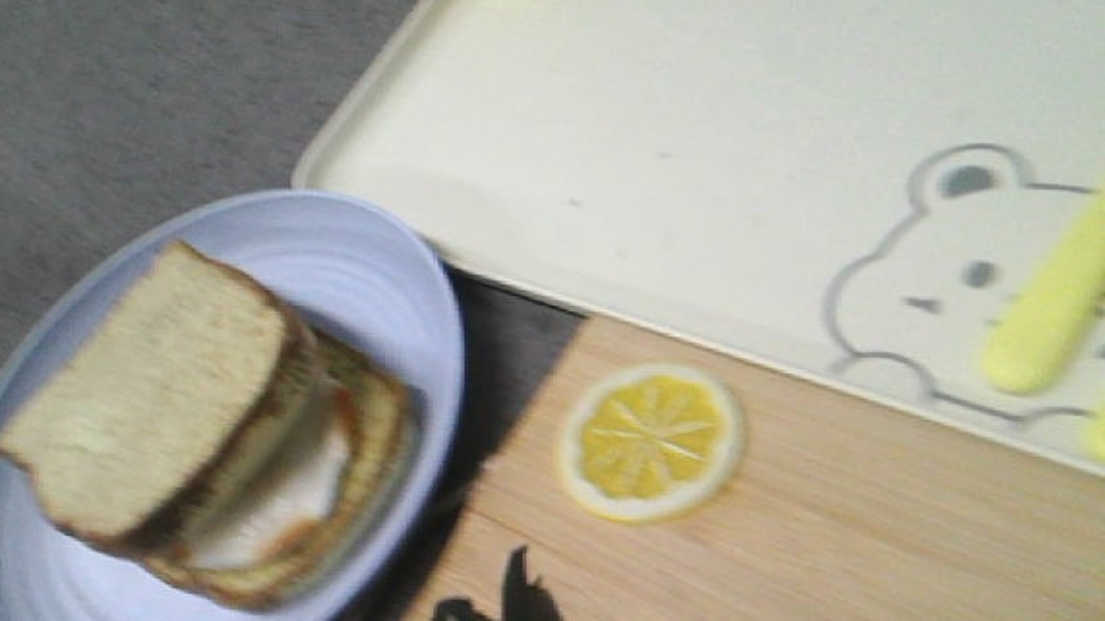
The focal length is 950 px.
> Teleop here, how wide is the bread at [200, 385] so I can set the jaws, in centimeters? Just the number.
12.6
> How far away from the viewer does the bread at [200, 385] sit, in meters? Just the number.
0.323
